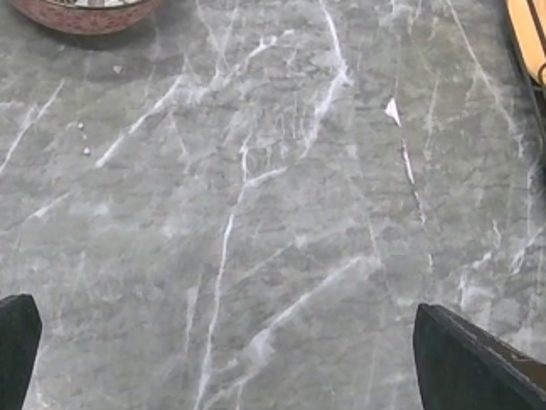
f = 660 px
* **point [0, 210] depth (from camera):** 329 mm
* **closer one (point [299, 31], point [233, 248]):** point [233, 248]
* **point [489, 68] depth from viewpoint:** 489 mm
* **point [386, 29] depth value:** 474 mm
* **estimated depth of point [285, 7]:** 453 mm
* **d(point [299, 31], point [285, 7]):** 20 mm
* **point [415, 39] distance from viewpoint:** 478 mm
